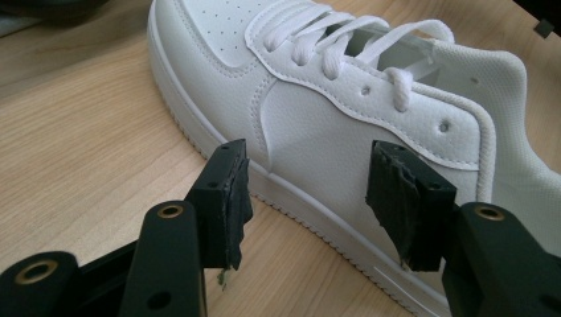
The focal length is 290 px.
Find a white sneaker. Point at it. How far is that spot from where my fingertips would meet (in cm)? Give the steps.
Where the fingertips would meet: pixel (306, 163), depth ~ 11.2 cm
White sneaker: pixel (306, 89), depth ~ 12.7 cm
Forward = object depth - fingertip depth = 12.7 - 11.2 = 1.5 cm
Right of the fingertips ~ 0.1 cm
Down from the fingertips ~ -3.3 cm
Distance = sqrt(forward**2 + right**2 + down**2) = sqrt(1.5**2 + 0.1**2 + (-3.3)**2) = 3.6 cm
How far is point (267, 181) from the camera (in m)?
0.15
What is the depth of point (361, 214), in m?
0.12
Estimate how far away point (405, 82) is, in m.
0.11
